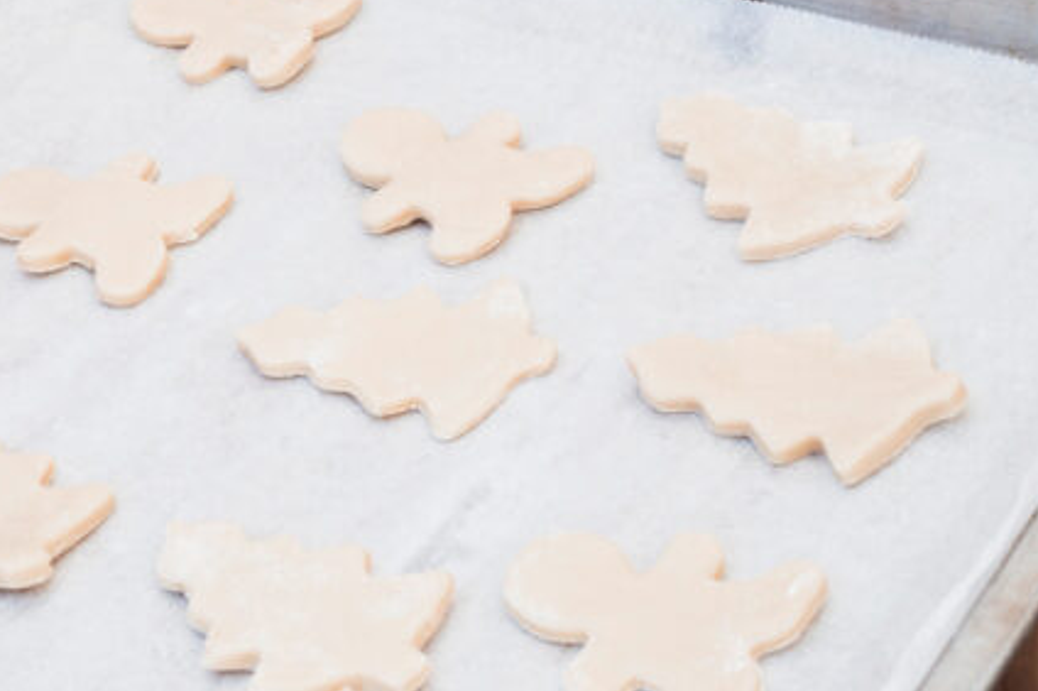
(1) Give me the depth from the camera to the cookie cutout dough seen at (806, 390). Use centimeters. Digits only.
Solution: 75.6
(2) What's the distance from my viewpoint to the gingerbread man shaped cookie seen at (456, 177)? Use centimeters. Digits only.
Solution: 84.3
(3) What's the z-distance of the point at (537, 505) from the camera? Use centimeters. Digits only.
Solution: 75.3
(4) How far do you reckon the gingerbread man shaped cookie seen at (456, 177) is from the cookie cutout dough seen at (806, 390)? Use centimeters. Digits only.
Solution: 13.2
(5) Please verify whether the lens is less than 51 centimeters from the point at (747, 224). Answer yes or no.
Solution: no
